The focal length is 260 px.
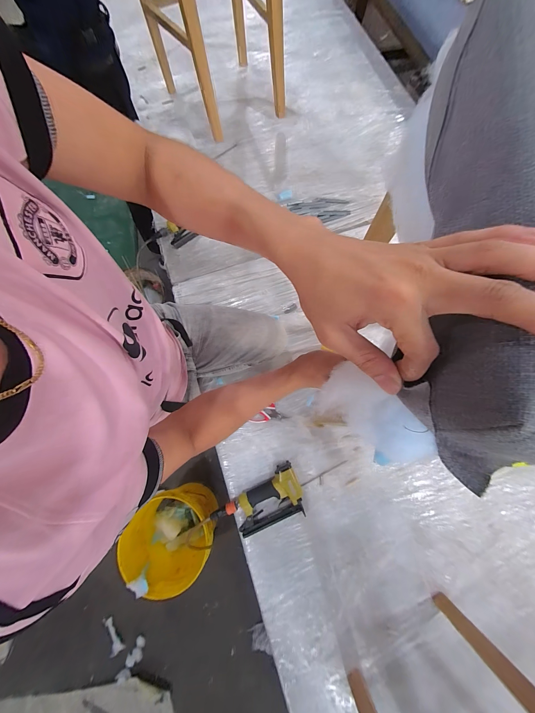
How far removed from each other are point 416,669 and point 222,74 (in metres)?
2.149

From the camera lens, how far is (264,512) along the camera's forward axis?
0.711 meters

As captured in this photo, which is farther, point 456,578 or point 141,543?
point 141,543

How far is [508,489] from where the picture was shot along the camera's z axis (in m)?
0.713

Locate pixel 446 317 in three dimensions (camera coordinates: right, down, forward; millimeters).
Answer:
(115, -25, 165)

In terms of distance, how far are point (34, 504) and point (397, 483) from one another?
0.801 m

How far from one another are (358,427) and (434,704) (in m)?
0.929

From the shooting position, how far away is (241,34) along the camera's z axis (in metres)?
1.078

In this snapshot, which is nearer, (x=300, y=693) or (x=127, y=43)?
(x=300, y=693)

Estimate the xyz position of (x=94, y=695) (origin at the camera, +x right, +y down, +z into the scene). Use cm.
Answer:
(-77.1, 151.1, 114.5)

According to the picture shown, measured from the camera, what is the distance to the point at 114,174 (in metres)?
0.246

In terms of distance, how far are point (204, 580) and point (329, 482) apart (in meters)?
0.918

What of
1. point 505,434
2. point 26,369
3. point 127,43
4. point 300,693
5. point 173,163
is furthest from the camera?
point 127,43

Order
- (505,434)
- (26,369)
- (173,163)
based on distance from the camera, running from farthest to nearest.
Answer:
(173,163) > (26,369) > (505,434)

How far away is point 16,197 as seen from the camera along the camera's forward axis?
188 millimetres

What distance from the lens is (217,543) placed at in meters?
1.205

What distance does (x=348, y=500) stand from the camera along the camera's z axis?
0.712 m

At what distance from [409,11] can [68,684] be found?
3.433m

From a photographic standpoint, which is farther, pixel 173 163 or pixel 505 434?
pixel 173 163

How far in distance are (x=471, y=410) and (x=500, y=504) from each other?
2.743 ft

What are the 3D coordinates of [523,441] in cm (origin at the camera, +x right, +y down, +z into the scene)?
(12.6, 4.2, 12.7)

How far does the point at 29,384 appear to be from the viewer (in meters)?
0.178

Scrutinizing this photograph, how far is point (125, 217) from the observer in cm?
160.7
